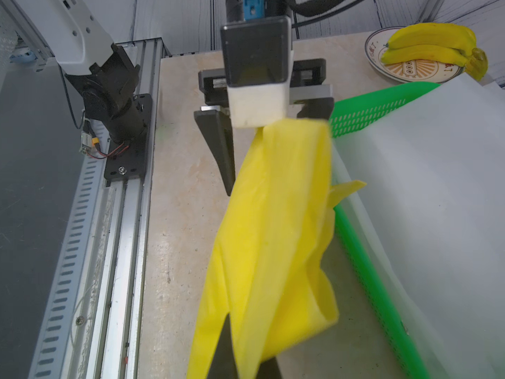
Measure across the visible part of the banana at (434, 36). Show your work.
Physical size ≈ 15.7 cm
Endpoints: (394, 33), (476, 41)
Size in pixels = √((476 - 394)² + (41 - 33)²) = 82 px
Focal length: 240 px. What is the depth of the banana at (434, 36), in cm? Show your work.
Distance from the camera = focal length · physical size / size in pixels = 240 · 15.7 / 82 = 46.0 cm
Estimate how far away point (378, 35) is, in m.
0.556
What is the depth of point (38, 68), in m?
0.571
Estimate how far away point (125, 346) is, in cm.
29.5
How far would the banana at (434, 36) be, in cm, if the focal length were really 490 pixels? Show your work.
Distance from the camera = focal length · physical size / size in pixels = 490 · 15.7 / 82 = 93.8 cm
